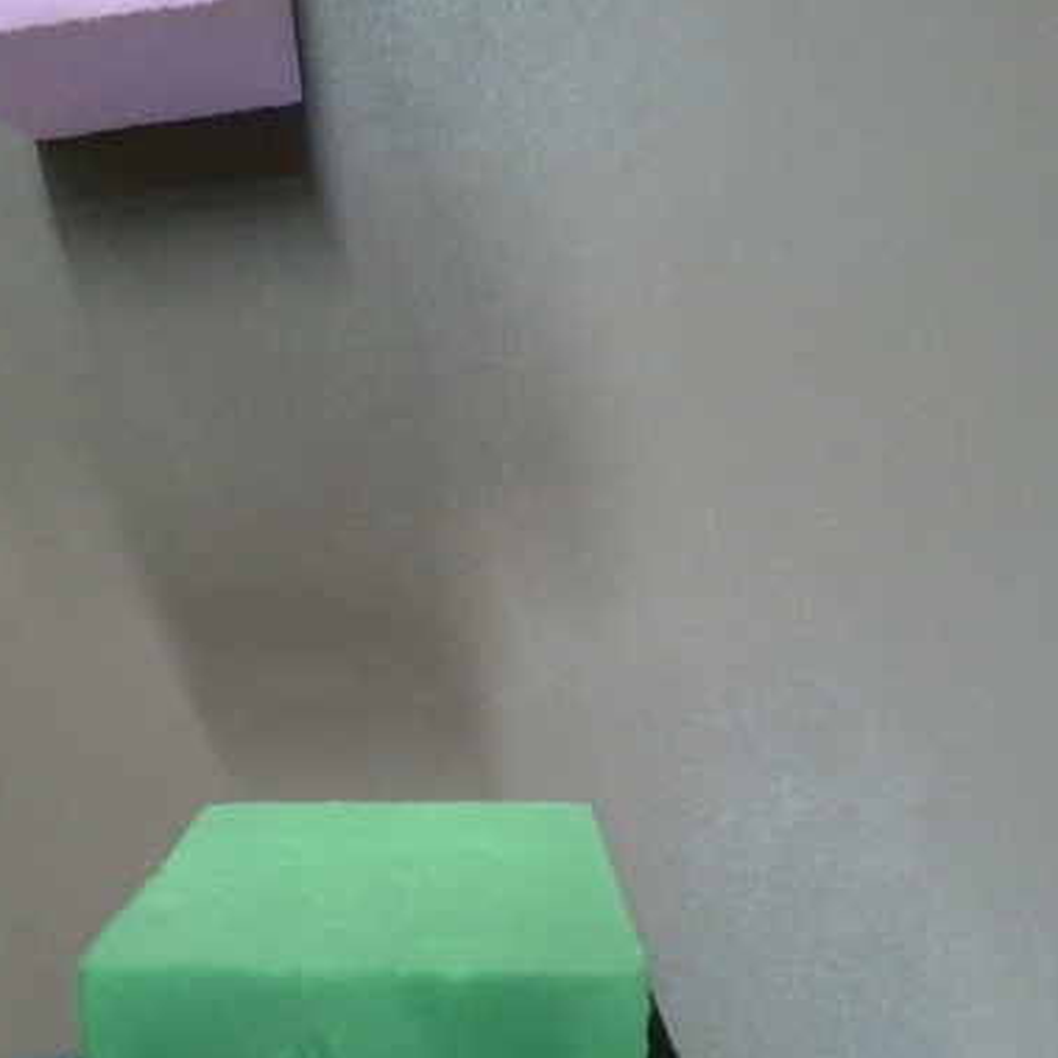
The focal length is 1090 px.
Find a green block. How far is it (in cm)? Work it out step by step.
Position in the image: (361, 1017)
Opposite edges: (82, 1046), (643, 1046)
Size in pixels = 643 - 82 = 561 px
True size ~ 5.7 cm
Distance from the camera = focal length * true size / size in pixels = 1090 * 5.7 / 561 = 11.1 cm
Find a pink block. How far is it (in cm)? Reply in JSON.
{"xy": [62, 40], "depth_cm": 18.1}
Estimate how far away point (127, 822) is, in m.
0.260
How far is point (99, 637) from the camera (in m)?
0.252
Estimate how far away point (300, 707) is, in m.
0.251
